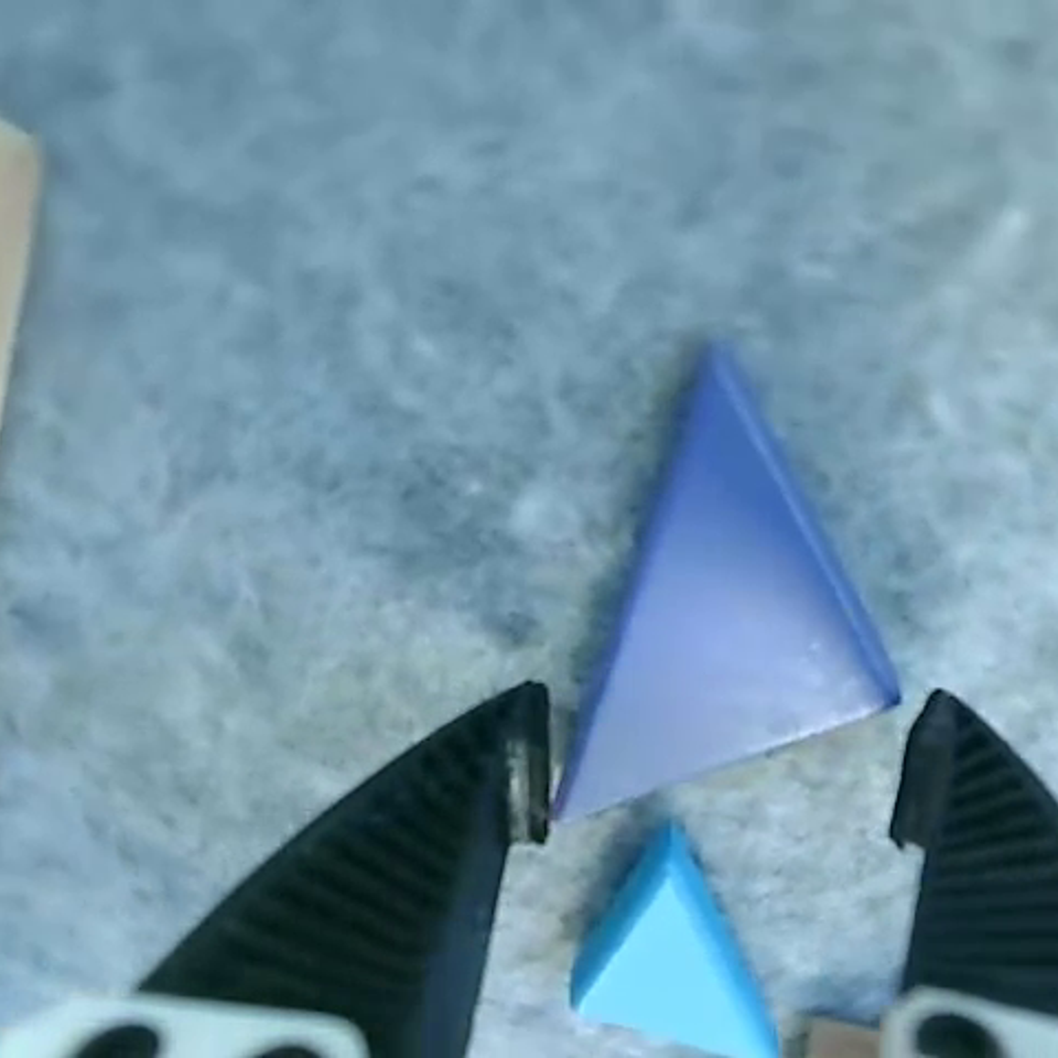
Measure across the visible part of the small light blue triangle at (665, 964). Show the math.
Real size ≈ 2.5 cm
Edges: (571, 1007), (732, 934)
Size in the image = √((732 − 571)² + (1007 − 934)²) = 177 px
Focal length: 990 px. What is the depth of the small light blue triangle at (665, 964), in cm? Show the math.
Depth = focal length × real size ÷ size in the image = 990 × 2.5 ÷ 177 = 14.0 cm
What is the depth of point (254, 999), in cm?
7.7
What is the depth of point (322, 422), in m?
0.113
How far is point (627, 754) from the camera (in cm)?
12.5
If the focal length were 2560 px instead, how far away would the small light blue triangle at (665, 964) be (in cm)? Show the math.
Depth = focal length × real size ÷ size in the image = 2560 × 2.5 ÷ 177 = 36.2 cm
